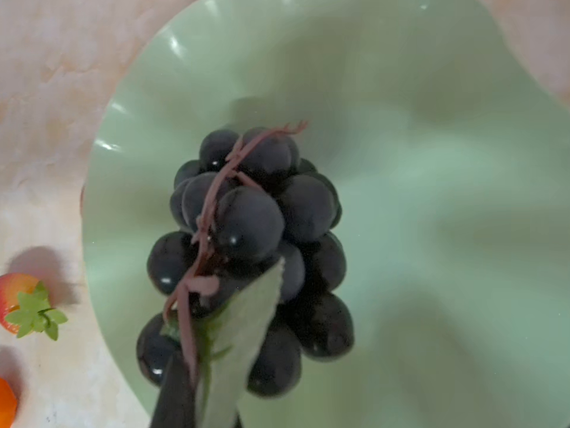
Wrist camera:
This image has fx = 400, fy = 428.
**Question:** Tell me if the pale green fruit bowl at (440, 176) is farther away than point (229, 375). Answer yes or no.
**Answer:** yes

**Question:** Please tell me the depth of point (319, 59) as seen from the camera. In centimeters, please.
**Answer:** About 21.1 cm.

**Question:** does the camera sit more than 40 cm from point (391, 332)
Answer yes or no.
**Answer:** no

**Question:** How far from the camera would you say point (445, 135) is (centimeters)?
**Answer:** I'd say 20.4 cm.

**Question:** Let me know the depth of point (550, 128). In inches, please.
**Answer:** Approximately 6.5 in.

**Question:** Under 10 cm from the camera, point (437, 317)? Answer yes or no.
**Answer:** no

